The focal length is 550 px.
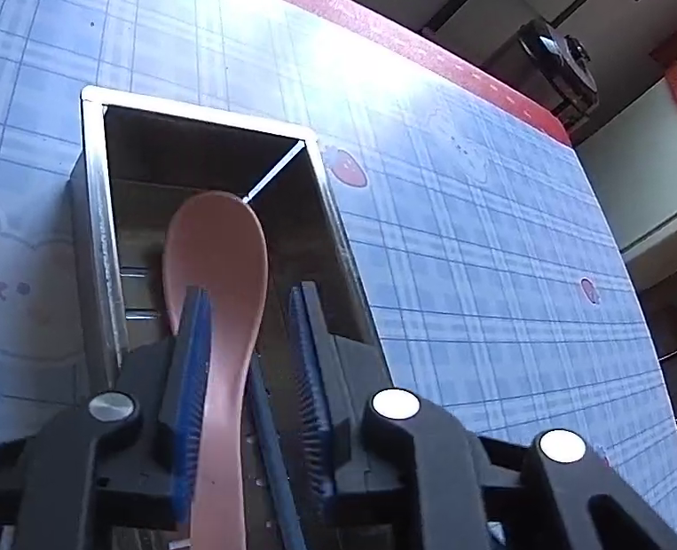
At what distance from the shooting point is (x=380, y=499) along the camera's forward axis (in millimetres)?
76

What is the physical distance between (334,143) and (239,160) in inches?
3.92

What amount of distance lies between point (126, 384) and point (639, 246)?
181.9 centimetres

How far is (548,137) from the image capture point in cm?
54.7

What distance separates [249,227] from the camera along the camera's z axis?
0.197 meters

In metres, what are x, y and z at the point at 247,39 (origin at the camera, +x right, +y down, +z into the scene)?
(-0.050, -0.134, 0.288)

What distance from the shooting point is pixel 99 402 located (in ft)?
0.260

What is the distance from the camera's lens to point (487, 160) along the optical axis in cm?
41.3

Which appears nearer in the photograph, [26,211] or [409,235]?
[26,211]

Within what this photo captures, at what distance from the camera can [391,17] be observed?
1304 mm

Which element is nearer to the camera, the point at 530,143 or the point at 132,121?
the point at 132,121

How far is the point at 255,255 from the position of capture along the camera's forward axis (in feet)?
0.640

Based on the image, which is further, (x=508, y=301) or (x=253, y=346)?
(x=508, y=301)

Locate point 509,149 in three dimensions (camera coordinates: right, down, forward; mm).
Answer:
(152, -103, 454)

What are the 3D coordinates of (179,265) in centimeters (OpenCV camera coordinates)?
(-5.5, -0.3, 18.6)

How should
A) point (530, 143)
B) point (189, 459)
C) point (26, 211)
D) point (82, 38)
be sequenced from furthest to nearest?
point (530, 143), point (82, 38), point (26, 211), point (189, 459)

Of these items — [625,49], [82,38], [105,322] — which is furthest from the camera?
[625,49]

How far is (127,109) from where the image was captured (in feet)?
0.528

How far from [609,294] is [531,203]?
12.6 cm

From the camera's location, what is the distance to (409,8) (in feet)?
4.229

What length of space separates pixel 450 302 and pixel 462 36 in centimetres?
133.7

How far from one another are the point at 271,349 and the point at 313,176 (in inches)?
2.71

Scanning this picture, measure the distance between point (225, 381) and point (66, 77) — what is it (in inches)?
5.57
